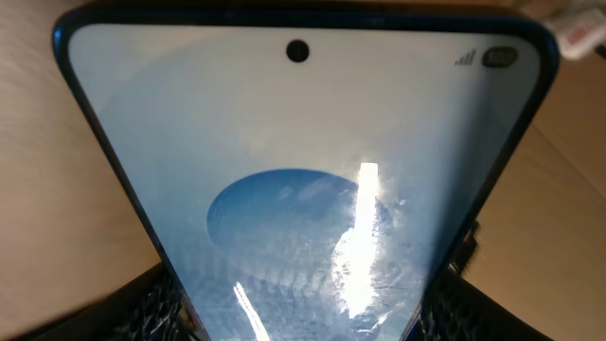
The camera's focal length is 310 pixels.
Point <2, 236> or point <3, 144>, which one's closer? Point <3, 144>.
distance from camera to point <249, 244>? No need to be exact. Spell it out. Three inches.
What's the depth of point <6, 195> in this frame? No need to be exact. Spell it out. Five inches.
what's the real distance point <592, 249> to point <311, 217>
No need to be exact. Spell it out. Thirty-eight inches.
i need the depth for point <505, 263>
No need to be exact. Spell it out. Thirty-four inches.
